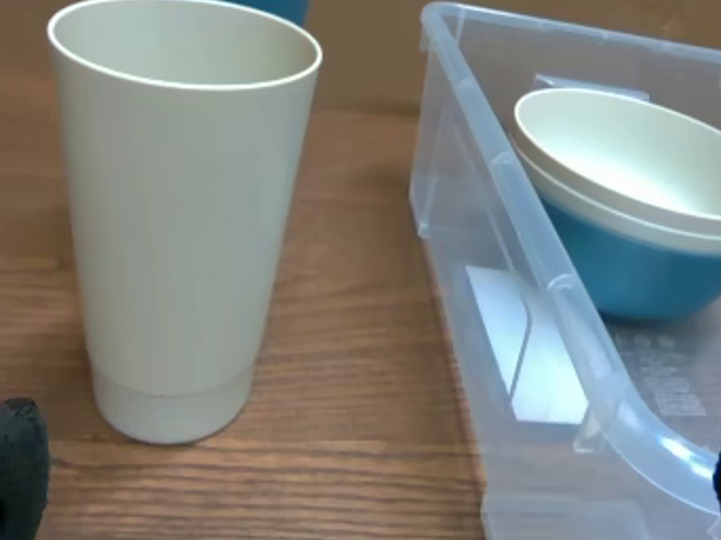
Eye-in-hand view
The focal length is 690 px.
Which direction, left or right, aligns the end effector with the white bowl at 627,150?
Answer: right
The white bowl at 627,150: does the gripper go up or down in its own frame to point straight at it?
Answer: down
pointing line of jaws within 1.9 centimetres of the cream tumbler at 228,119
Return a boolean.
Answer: false
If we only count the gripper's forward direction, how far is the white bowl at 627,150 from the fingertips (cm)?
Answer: 36.8 centimetres
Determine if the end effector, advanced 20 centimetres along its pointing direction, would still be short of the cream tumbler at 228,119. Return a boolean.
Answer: false
